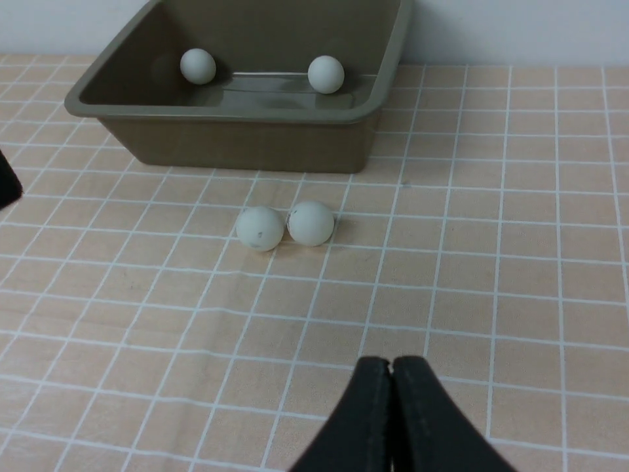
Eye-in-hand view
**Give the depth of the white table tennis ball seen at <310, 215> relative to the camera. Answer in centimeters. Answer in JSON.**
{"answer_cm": 49.8}

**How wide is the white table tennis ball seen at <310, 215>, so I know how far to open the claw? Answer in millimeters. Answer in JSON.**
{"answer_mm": 39}

